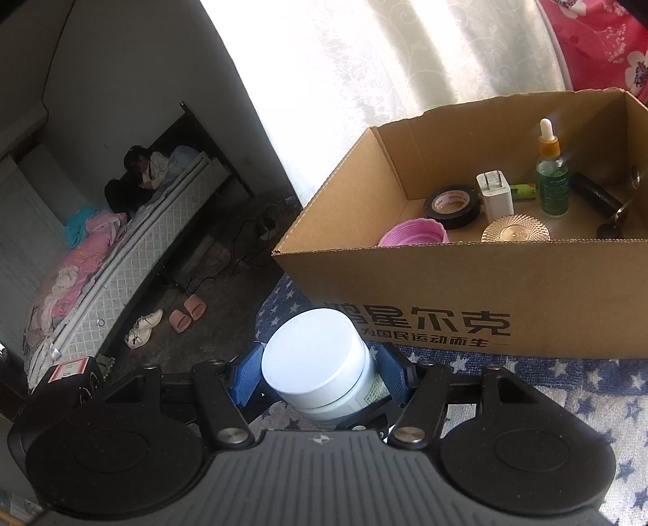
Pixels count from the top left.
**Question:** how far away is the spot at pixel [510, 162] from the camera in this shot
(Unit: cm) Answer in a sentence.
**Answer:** The range from the camera to the spot at pixel [510, 162] is 26.5 cm.

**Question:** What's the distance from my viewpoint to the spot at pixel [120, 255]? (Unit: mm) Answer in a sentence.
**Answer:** The spot at pixel [120, 255] appears at a camera distance of 1489 mm.

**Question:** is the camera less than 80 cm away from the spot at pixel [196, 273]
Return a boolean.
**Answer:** false

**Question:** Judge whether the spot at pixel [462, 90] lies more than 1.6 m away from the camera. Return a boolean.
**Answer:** false

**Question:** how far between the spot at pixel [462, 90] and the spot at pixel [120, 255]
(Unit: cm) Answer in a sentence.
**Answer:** Taking depth into account, the spot at pixel [462, 90] and the spot at pixel [120, 255] are 185.1 cm apart.

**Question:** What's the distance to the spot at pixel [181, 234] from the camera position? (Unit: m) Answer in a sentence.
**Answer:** The distance between the lens and the spot at pixel [181, 234] is 1.824 m.

